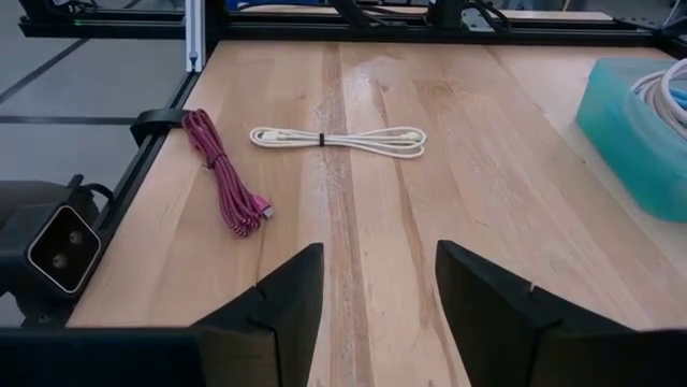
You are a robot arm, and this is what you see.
end effector to the teal bin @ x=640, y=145 axial	208 millimeters
gripper lateral delta to the teal bin	right: 252 millimeters
